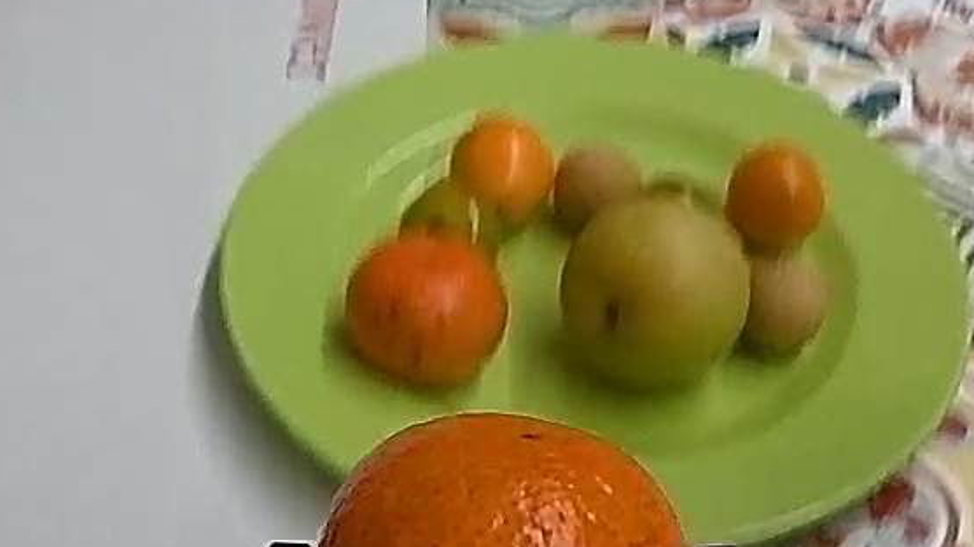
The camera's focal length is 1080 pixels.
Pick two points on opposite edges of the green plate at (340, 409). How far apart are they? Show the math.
Physical size ≈ 22.1 cm
Edges: (226, 215), (970, 344)
Size in pixels = √((970 − 226)² + (344 − 215)²) = 755 px
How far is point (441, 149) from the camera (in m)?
0.359
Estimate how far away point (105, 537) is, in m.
0.260
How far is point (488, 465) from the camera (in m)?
0.107
